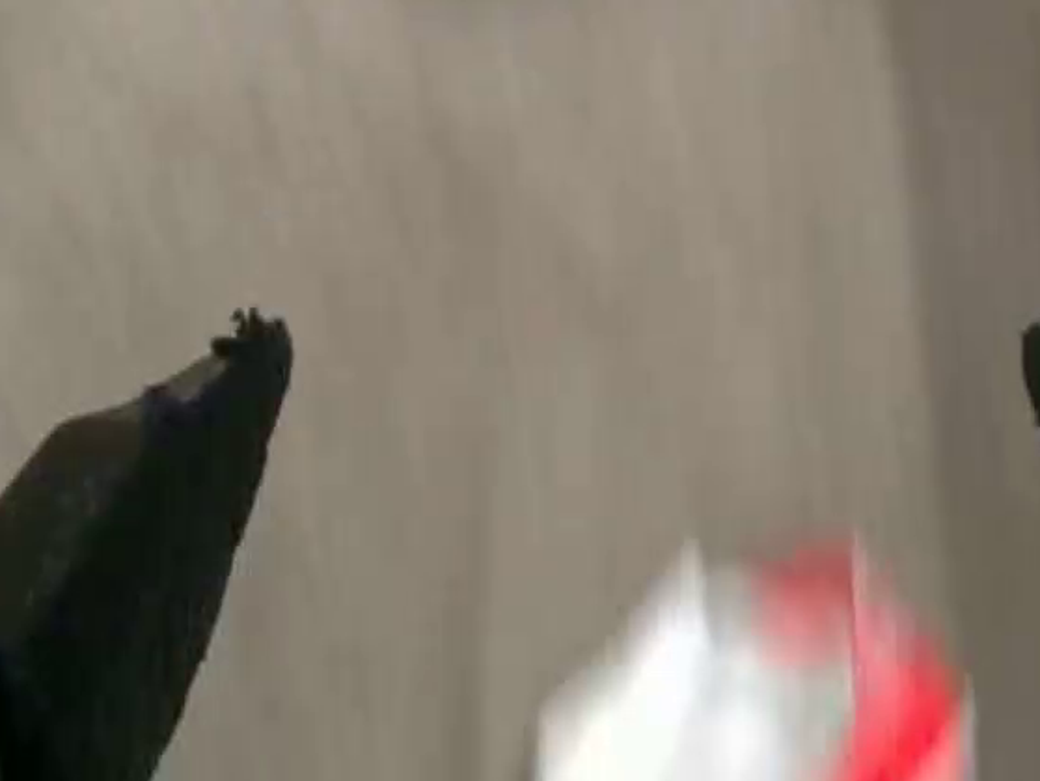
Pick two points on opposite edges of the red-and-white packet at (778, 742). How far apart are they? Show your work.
True span: about 14.0 cm
Endpoints: (535, 742), (971, 742)
Apparent span = 971 - 535 = 436 px
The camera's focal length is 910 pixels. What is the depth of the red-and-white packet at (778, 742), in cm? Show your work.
Distance from the camera = focal length * true span / apparent span = 910 * 14.0 / 436 = 29.2 cm
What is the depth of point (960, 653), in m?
0.314
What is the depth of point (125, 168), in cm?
32.7
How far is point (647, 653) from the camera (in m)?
0.280
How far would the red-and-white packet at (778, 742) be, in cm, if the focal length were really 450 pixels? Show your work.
Distance from the camera = focal length * true span / apparent span = 450 * 14.0 / 436 = 14.4 cm
